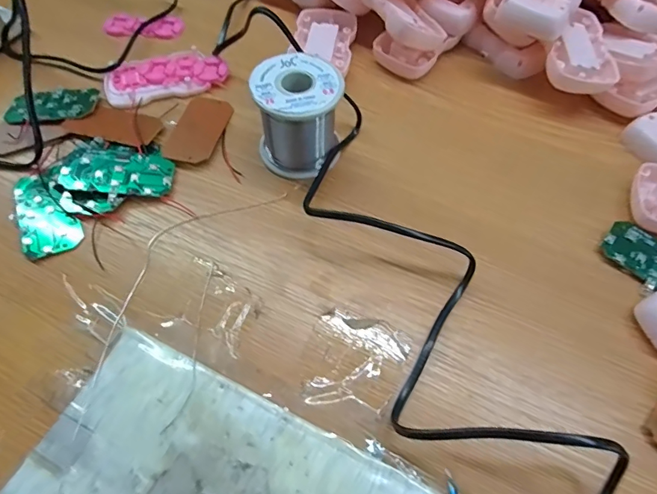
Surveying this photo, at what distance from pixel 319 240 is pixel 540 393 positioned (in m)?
0.165

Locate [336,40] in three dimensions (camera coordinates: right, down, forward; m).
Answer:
(0.007, -0.189, 0.400)

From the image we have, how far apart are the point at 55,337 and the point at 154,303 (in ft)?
0.197

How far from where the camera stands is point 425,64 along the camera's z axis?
385 mm

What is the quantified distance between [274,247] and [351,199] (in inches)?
2.68

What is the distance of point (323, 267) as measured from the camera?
29.3 centimetres

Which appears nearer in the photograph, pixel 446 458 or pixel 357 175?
pixel 446 458

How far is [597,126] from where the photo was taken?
1.193ft

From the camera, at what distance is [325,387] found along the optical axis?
25.1 cm

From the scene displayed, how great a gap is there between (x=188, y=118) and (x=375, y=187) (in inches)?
6.49

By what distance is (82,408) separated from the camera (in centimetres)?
24.0

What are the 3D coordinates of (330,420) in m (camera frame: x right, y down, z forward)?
(0.001, 0.096, 0.242)

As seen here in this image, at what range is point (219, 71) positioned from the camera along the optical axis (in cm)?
38.1

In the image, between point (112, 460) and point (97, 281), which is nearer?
point (112, 460)

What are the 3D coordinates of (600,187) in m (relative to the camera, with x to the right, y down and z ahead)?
(0.207, -0.046, 0.332)

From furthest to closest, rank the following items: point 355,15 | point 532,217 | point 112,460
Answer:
point 355,15, point 532,217, point 112,460

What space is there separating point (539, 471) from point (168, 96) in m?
0.379

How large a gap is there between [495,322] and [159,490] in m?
0.214

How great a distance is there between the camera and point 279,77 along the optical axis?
0.969 ft

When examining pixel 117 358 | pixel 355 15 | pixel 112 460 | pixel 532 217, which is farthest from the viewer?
pixel 355 15

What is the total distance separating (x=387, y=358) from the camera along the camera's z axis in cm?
26.2

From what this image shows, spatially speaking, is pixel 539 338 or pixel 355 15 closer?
pixel 539 338

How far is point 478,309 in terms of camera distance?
0.283m
